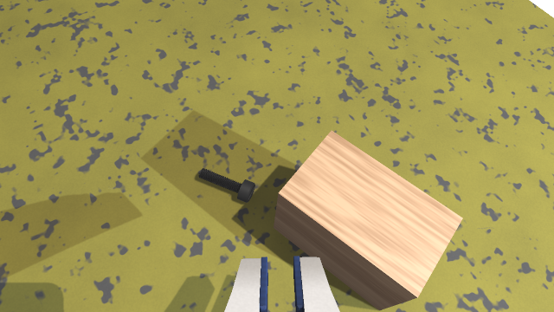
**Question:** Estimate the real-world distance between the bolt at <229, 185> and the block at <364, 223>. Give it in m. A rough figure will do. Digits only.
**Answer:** 0.07

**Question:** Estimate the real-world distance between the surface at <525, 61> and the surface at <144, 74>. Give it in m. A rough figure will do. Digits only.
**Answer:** 0.22

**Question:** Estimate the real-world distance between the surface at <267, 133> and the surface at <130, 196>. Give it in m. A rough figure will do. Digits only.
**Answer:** 0.07

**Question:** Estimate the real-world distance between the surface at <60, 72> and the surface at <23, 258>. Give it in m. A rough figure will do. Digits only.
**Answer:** 0.10

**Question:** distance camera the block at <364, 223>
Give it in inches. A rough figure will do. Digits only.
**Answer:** 5

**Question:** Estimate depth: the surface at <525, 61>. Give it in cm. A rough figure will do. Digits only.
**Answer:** 22

